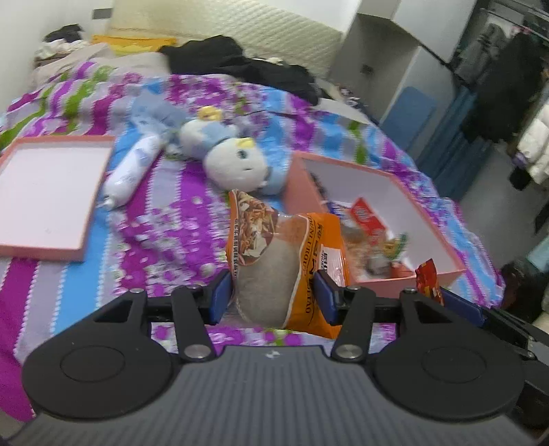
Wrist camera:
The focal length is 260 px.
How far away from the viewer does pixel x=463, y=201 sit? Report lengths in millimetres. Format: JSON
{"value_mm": 2006}
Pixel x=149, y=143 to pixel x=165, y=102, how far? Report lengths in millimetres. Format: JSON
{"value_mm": 141}
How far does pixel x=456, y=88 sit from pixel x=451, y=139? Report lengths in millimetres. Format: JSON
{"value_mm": 535}
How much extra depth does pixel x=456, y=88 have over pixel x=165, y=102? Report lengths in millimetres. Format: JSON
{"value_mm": 1210}
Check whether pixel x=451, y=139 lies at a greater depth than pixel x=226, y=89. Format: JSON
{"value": true}
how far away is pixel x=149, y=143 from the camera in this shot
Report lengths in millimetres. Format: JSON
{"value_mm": 509}
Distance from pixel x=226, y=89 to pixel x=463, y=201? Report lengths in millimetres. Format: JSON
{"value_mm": 2393}
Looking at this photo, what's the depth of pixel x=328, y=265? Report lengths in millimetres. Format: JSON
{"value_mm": 167}
